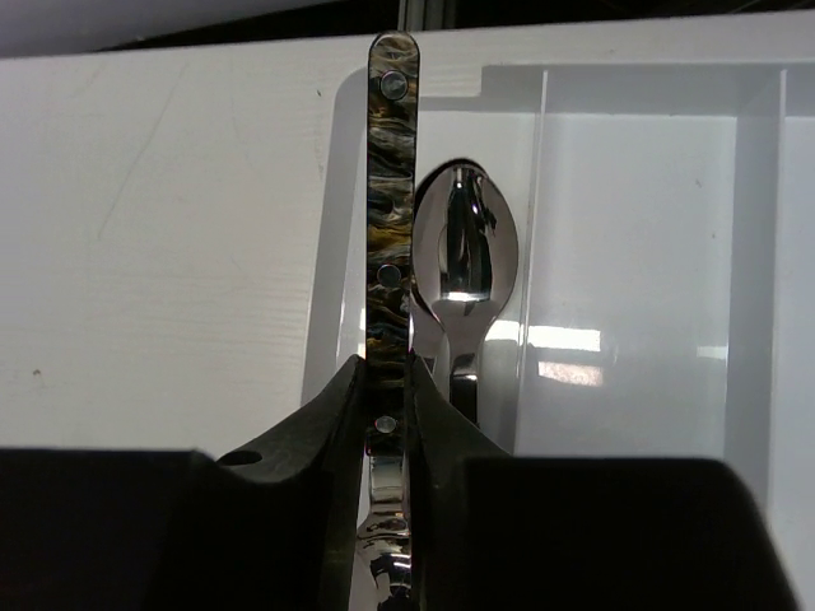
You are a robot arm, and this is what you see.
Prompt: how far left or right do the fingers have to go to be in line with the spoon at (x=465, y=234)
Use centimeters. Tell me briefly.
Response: Maybe 2.7 cm right.

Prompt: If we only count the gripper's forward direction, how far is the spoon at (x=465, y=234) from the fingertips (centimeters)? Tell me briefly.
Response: 5.7 cm from the fingertips.

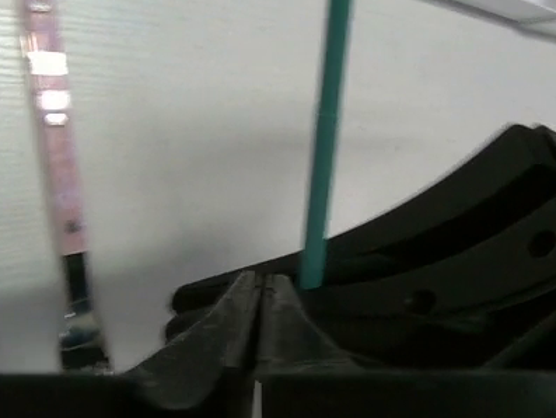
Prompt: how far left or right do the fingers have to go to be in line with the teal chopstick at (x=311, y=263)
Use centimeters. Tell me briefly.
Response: Maybe 1.3 cm right.

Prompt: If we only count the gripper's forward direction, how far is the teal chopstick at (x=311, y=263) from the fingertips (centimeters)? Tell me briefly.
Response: 1.2 cm from the fingertips.

